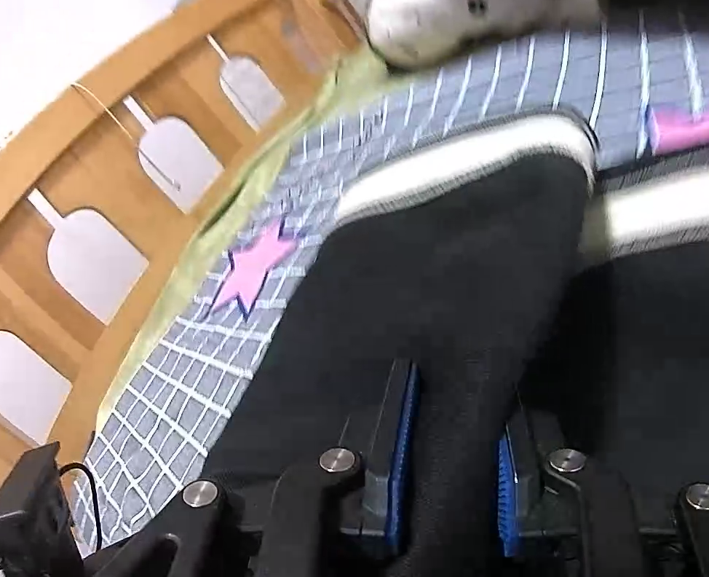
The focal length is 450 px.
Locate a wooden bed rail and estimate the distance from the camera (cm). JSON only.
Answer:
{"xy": [80, 202], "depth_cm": 64.5}

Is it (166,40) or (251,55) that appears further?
(251,55)

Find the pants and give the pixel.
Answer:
(458, 318)

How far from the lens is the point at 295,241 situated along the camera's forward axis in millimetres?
505

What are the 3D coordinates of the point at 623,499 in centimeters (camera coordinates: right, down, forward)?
(4.4, 3.8, 6.1)

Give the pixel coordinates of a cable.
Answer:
[94, 499]

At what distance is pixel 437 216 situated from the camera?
0.20 meters

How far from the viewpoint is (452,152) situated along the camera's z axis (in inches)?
8.61

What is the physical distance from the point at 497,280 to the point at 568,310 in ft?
0.16

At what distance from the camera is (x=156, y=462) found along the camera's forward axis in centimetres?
38.6

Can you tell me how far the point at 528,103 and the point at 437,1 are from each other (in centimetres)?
24.3

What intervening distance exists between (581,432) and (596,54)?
1.239 ft

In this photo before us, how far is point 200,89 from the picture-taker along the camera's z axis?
82.1cm

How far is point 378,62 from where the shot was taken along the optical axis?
35.42 inches

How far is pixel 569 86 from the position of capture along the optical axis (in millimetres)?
344

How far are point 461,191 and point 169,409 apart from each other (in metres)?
0.39

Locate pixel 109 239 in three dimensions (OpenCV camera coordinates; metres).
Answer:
(-0.426, -0.074, 0.687)

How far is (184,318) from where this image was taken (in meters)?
0.58

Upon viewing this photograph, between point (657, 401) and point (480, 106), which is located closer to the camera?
point (657, 401)

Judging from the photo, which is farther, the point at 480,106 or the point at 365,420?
the point at 480,106
